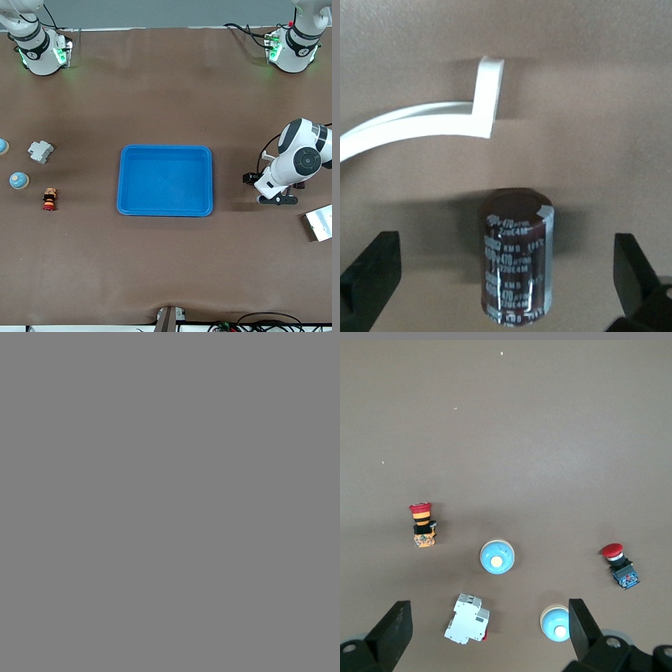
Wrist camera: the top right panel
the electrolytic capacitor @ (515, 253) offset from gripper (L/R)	Right 0.5 cm
